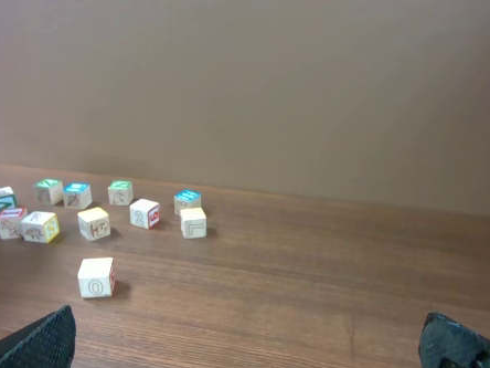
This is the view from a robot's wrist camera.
Centering the tool tip on the pale cube near (x=95, y=274) calls for a sideways translation of 15.5cm to the left.
To line up with the oval-marked cube near (x=39, y=227), the gripper must shift left.
The z-distance from the camera to the oval-marked cube near (x=39, y=227) is 44.6cm.
